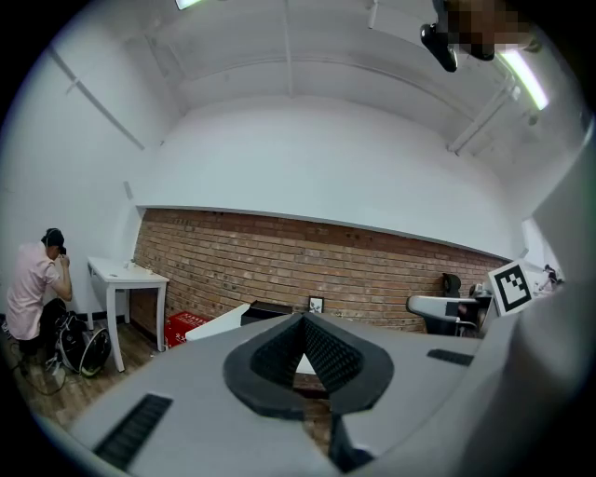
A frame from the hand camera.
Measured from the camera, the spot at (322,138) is 1099 mm away.
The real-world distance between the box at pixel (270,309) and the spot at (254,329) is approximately 738 mm.
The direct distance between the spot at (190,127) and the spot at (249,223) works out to 1704 mm.
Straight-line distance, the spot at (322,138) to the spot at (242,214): 985 mm.
